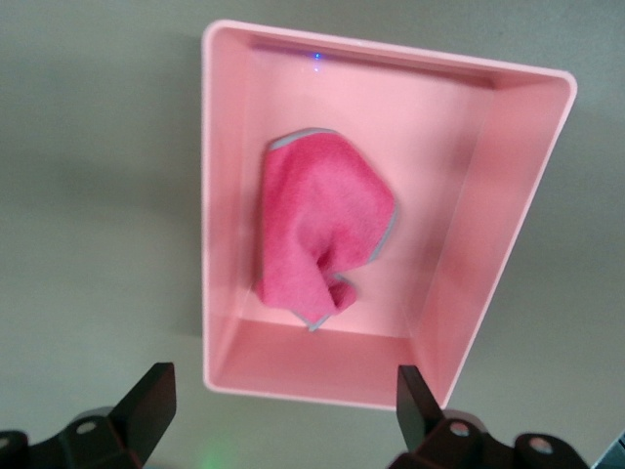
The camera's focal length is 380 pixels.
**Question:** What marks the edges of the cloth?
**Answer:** A grey border

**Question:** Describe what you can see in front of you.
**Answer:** A pink plastic bin sits on a plain grey-green surface, with a darker pink, grey-edged cloth bunched up inside it. Two black gripper fingers reach in from the bottom of the view, and a faint green glow shows on the surface between them.

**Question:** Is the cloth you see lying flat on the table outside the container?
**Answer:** No, the cloth is crumpled inside the container.

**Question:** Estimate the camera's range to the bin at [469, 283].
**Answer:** 35.7 centimetres

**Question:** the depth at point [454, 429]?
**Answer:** 10.4 centimetres

